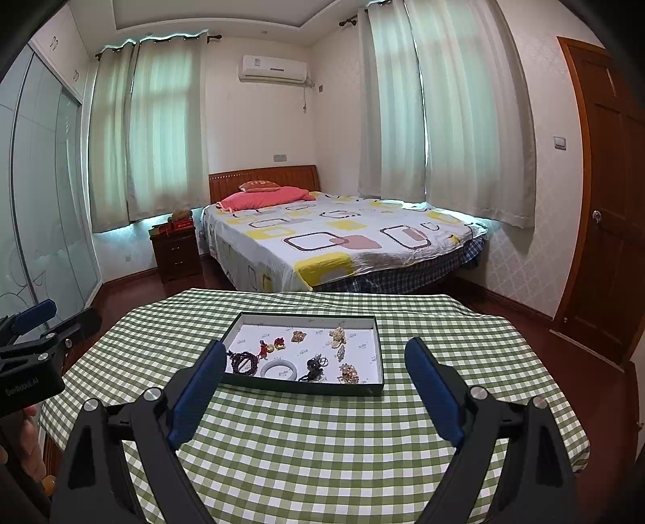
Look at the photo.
| estimated 3D distance, the shallow dark-edged tray at (302,389) to the checked tablecloth at (323,443) | 0.11 m |
| distance from the spot at (329,135) to the spot at (246,204) | 1.40 m |
| farther object (the checked tablecloth at (323,443) | the shallow dark-edged tray at (302,389)) | the shallow dark-edged tray |
| closer to viewer the spot at (134,168) vs the spot at (294,149) | the spot at (134,168) |
| the spot at (329,135) z-depth | 2.64 m |
| depth at the spot at (130,265) | 2.17 m |
